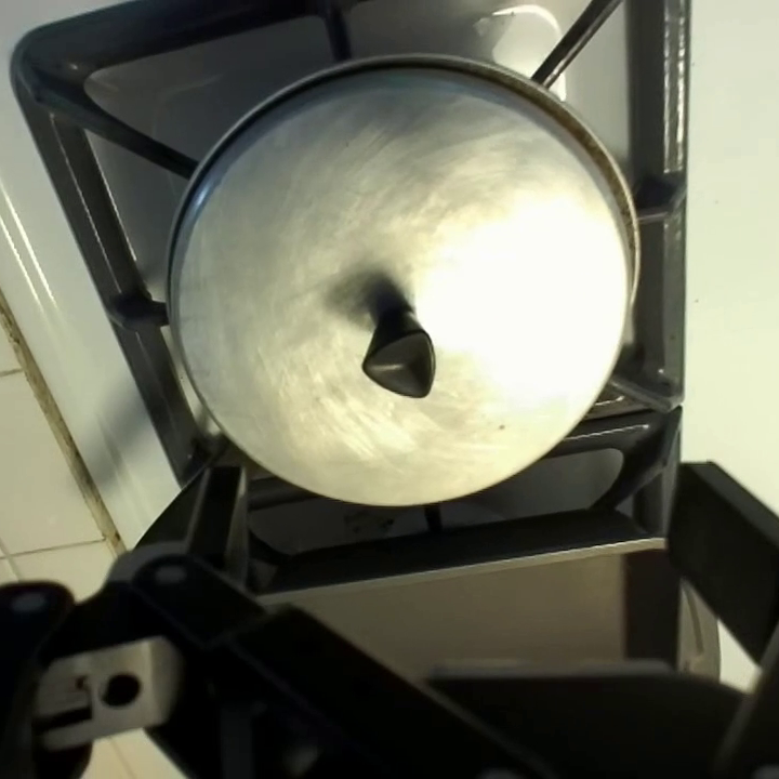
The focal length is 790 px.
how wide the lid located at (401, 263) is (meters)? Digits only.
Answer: 0.148
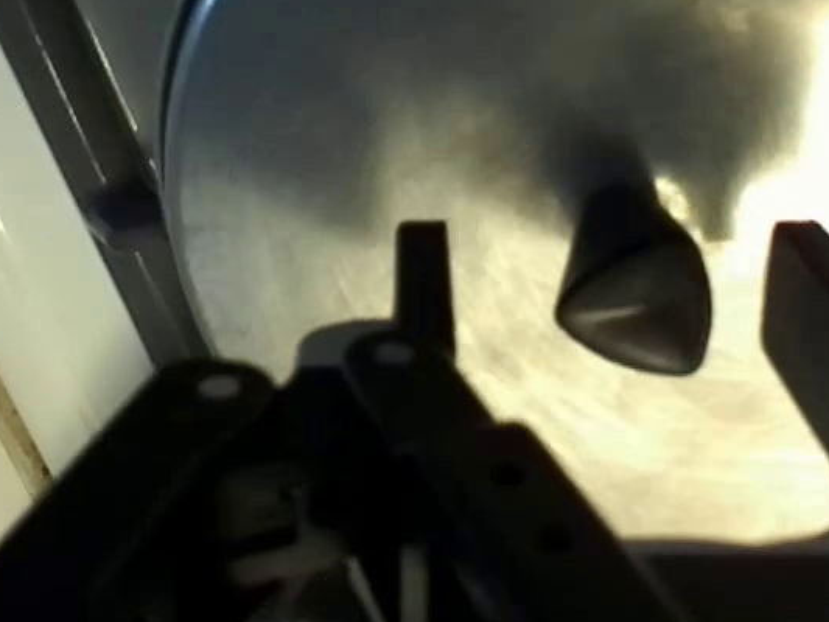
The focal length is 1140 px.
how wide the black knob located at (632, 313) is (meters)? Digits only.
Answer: 0.020
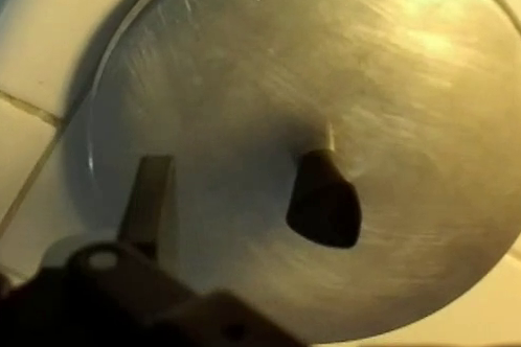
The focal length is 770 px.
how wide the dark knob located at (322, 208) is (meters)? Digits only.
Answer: 0.020
